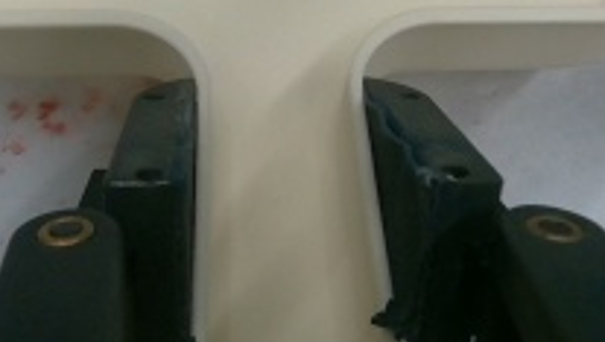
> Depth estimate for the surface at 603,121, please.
The surface at 603,121 sits 14.9 centimetres from the camera.
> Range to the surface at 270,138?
In camera coordinates, the surface at 270,138 has a depth of 10.8 centimetres.
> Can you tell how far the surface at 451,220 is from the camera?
Relative to the camera, the surface at 451,220 sits at a depth of 7.6 centimetres.
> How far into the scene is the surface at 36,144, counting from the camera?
The surface at 36,144 lies at roughly 13.5 centimetres from the camera.
